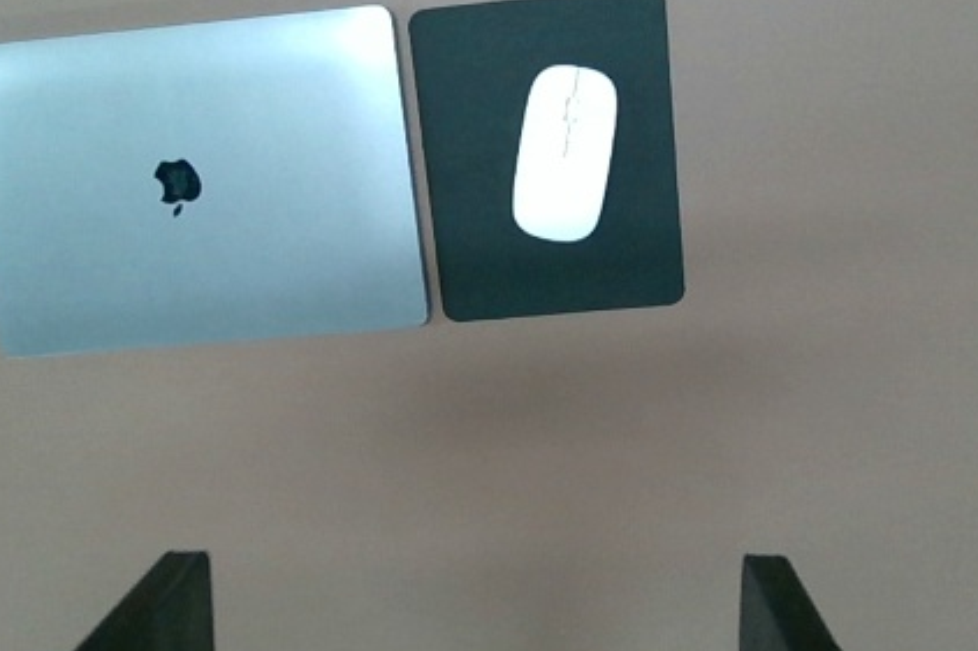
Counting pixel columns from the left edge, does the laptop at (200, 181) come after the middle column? No
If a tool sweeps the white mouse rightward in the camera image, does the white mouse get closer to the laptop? No
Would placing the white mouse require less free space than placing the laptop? Yes
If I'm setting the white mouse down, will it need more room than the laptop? No
